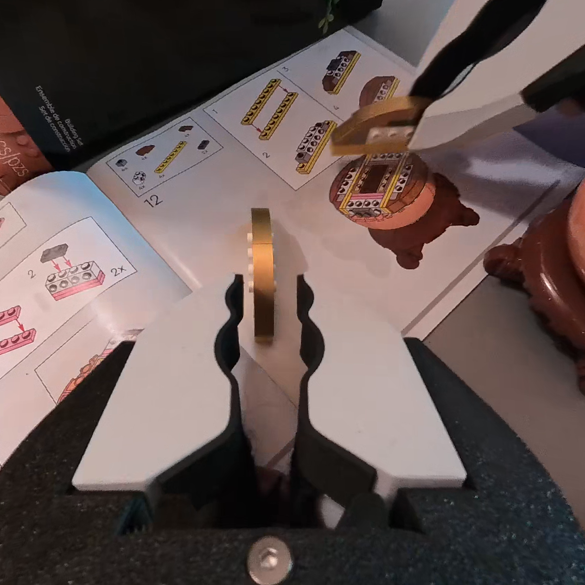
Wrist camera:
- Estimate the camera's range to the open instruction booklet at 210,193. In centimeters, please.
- Estimated at 19.1 centimeters.
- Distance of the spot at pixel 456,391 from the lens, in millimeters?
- Estimated at 81 millimeters.
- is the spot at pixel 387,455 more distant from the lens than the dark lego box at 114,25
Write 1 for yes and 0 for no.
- 0
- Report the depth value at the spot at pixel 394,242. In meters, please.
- It's 0.186 meters away.
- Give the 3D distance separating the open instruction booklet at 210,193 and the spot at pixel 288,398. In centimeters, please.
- I'd say 11.0 centimeters.
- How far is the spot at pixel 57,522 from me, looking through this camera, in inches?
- That's 2.2 inches.
